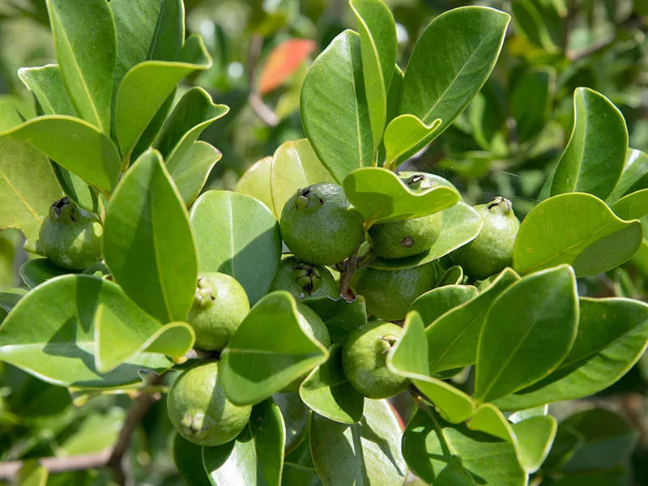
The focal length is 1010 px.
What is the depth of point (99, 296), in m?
0.32
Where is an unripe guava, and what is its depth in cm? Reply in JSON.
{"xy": [393, 288], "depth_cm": 35.7}
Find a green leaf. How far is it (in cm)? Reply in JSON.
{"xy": [151, 240], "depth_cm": 30.2}
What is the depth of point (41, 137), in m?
0.31
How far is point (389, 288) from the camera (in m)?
0.36
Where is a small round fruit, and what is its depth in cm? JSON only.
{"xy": [204, 407], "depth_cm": 31.9}
